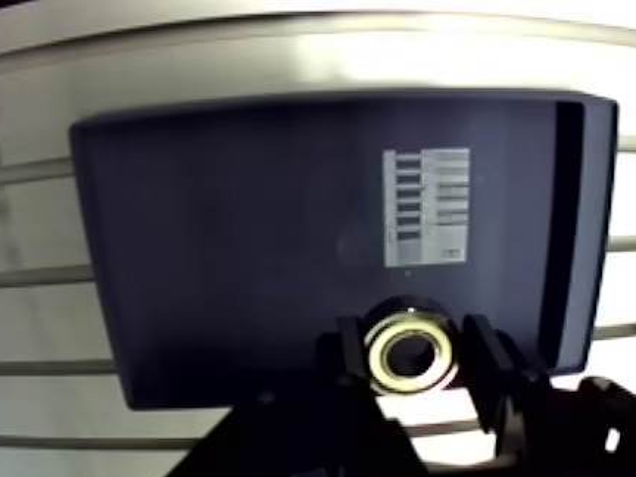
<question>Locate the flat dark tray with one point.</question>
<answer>239,251</answer>
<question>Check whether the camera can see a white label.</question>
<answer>yes</answer>
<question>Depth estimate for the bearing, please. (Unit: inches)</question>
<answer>about 7.2 in</answer>
